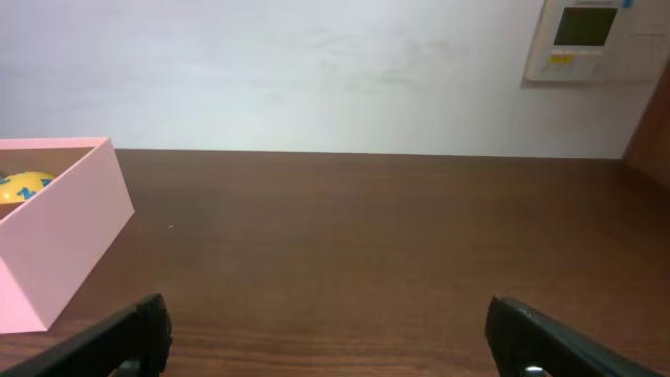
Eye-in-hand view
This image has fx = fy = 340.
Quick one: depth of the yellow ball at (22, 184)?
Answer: 0.362 m.
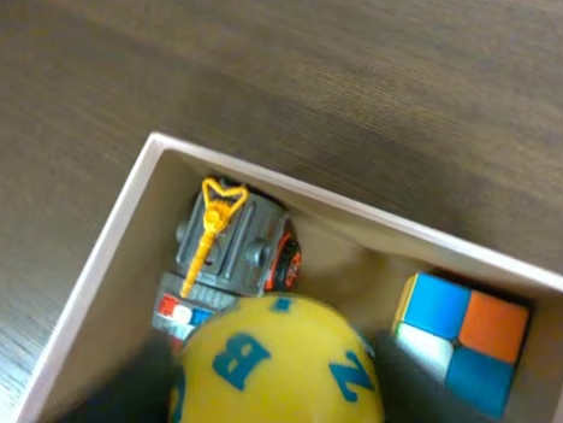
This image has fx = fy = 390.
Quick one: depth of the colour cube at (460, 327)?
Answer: 0.177 m.
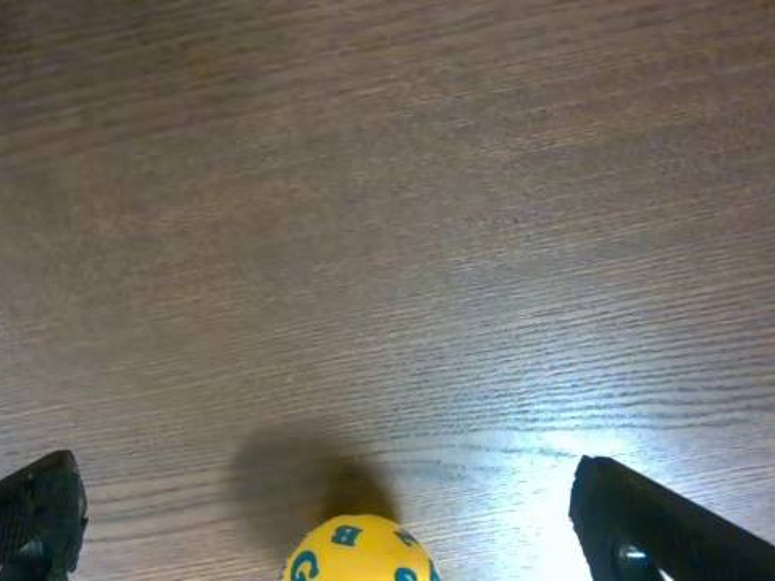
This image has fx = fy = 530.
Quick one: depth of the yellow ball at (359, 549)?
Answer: 0.193 m.
